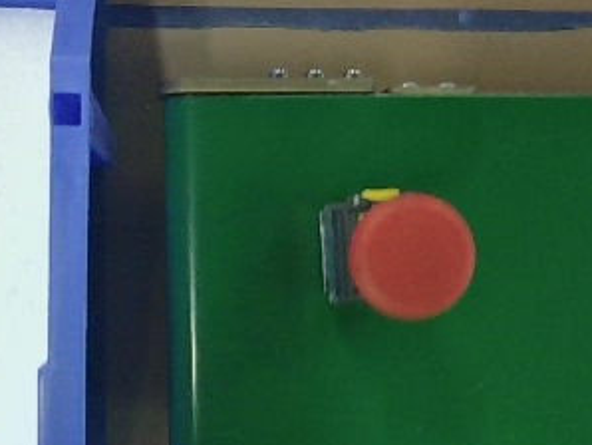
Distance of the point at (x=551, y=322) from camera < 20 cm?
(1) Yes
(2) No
(2)

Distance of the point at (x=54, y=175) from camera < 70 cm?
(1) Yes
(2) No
(1)

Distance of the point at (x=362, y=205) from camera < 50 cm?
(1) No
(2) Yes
(2)

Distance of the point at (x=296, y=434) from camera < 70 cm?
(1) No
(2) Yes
(2)

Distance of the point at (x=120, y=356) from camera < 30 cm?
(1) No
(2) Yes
(1)

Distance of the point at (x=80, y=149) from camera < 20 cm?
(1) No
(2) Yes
(1)

